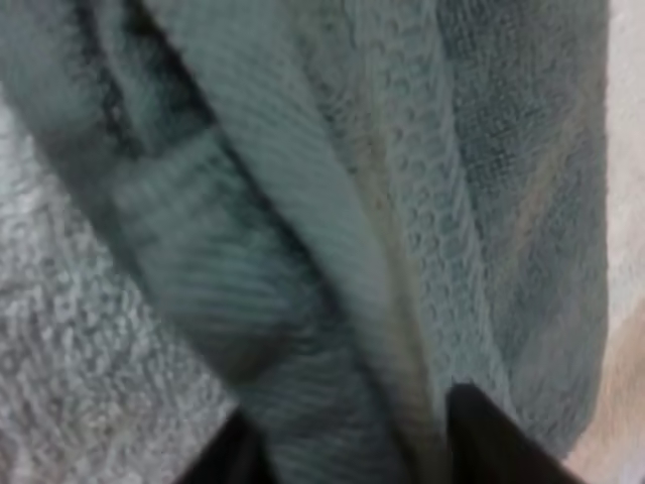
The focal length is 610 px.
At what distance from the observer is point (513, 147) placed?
13.2 centimetres

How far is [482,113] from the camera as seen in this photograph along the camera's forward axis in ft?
0.407

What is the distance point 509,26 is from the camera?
122 mm

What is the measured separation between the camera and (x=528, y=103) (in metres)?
0.132

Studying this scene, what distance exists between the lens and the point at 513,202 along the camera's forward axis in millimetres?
136

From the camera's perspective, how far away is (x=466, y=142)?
0.122m
